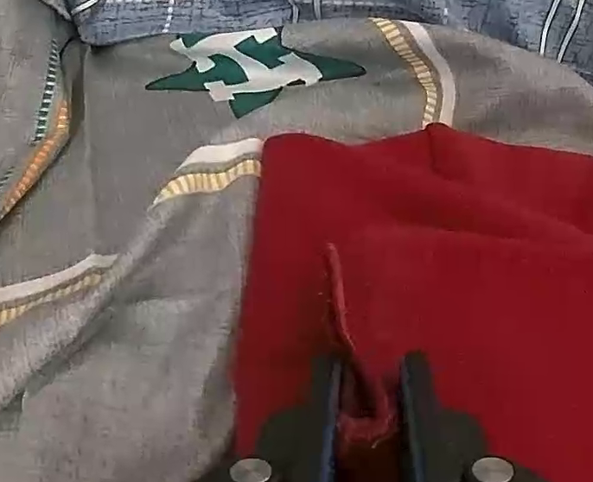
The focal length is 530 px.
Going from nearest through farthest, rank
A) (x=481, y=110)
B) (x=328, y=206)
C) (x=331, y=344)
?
(x=331, y=344), (x=328, y=206), (x=481, y=110)

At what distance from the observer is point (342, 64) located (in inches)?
9.58

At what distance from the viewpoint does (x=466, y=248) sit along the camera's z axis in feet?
0.502

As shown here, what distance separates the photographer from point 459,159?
0.193 m

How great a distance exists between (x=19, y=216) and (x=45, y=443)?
3.86 inches

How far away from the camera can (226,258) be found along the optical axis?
0.552 feet

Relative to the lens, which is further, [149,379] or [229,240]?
[229,240]

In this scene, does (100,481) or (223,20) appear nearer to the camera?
(100,481)

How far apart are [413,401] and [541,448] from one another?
0.049m

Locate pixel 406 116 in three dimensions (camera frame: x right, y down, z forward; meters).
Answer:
(0.049, -0.056, 0.231)

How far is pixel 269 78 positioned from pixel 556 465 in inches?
8.47

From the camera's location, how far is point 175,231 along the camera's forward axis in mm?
172

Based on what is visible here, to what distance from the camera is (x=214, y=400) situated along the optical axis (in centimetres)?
13.8

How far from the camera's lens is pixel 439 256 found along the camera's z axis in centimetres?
15.0

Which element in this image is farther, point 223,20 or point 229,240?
point 223,20

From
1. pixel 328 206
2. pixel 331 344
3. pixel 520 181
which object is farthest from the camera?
pixel 520 181

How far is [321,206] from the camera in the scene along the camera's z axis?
6.56 inches

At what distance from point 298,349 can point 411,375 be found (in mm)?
40

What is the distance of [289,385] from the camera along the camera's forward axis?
134 millimetres

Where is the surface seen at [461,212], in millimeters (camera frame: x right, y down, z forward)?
(53, -9, 165)

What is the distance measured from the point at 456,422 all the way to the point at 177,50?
239mm

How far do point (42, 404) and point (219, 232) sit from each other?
7.8cm

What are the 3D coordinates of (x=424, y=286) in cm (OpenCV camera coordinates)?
(3.5, 1.3, 14.4)
